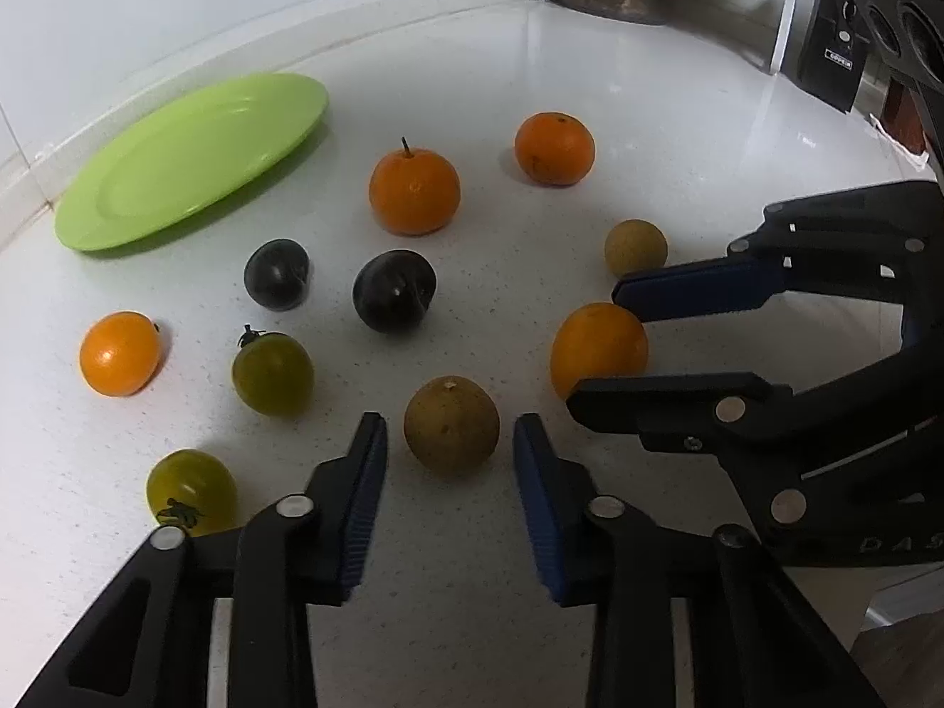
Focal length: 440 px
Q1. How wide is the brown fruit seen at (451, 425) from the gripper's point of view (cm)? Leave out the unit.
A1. 3

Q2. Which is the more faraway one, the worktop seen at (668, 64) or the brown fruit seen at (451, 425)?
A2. worktop

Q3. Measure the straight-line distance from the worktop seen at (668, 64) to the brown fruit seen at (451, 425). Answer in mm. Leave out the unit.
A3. 459

